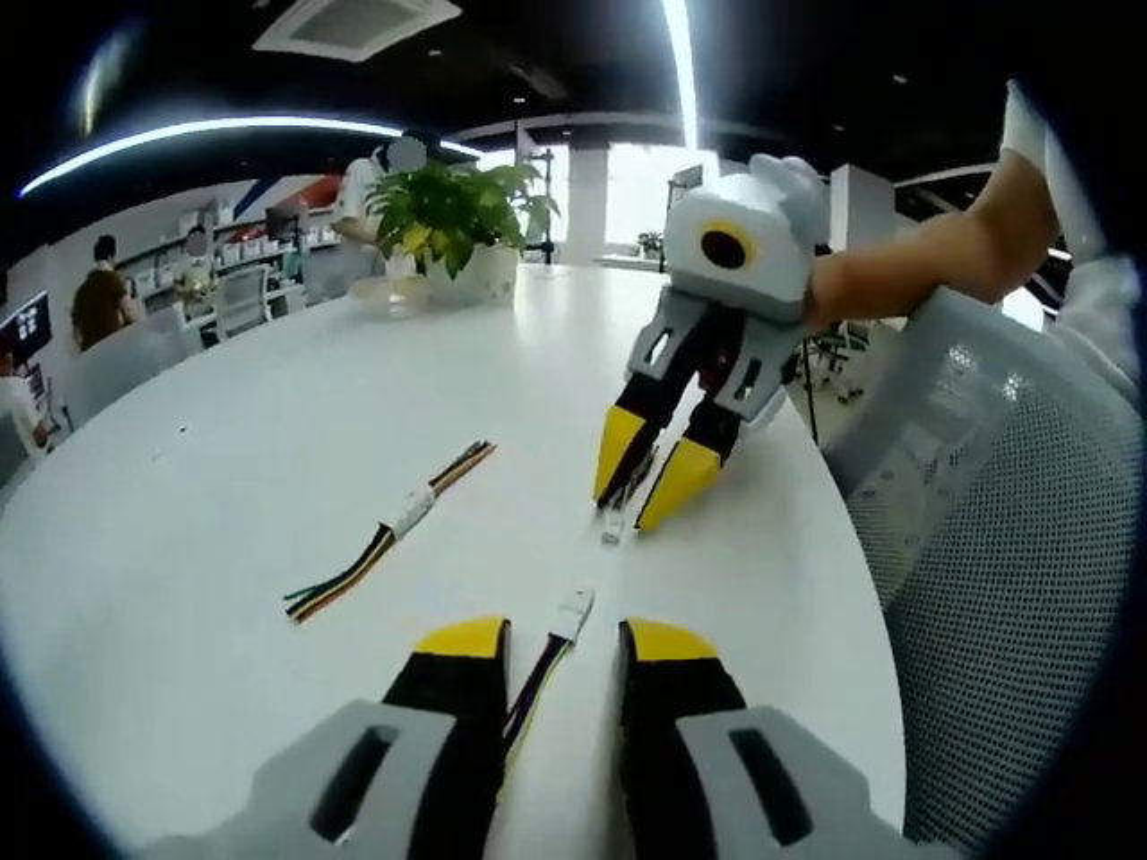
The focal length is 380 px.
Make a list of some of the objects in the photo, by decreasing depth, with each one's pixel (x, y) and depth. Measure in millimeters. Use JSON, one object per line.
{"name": "green potted plant", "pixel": [649, 244], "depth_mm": 3579}
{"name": "computer monitor", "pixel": [285, 221], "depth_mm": 2574}
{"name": "green potted plant", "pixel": [466, 228], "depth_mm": 586}

